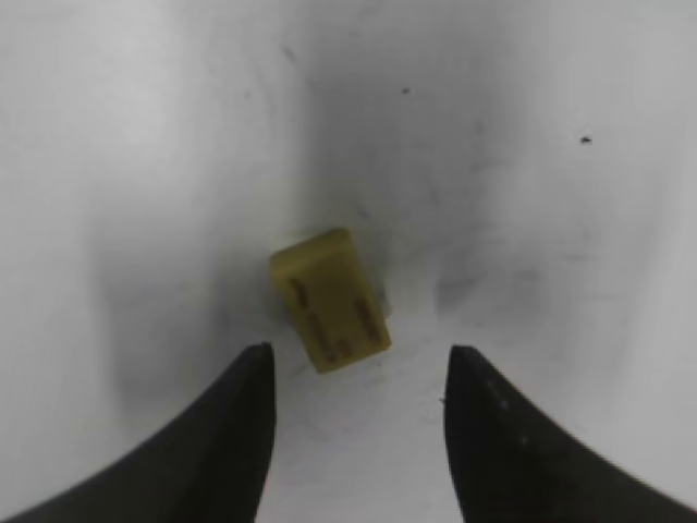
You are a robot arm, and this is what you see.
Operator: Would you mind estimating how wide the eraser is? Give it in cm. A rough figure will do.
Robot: ~2 centimetres
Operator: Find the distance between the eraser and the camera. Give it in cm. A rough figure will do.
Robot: ~14 centimetres
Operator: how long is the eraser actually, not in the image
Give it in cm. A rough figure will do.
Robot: ~4 centimetres
